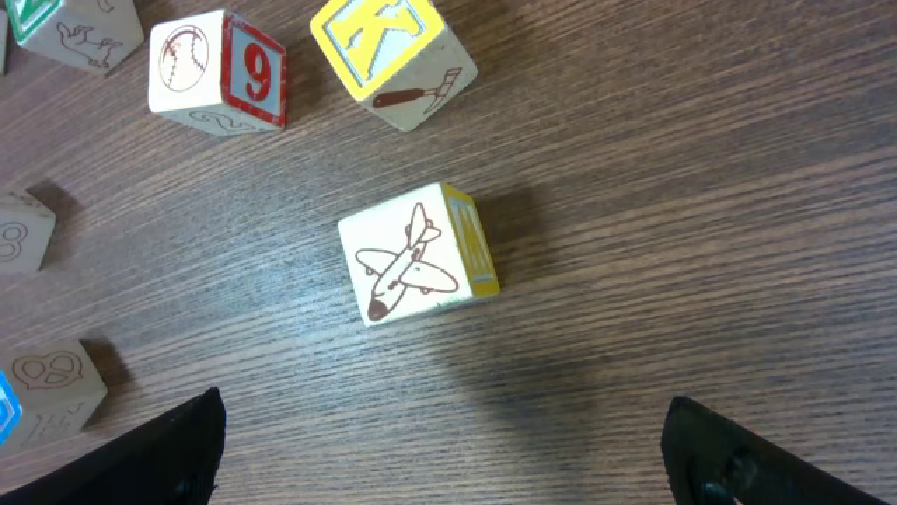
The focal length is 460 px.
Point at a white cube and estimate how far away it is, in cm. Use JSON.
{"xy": [25, 218], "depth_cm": 19.7}
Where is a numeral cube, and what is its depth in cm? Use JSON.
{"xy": [216, 61], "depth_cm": 13.8}
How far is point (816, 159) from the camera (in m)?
0.110
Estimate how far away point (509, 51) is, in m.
0.137
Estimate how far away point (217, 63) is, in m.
0.138
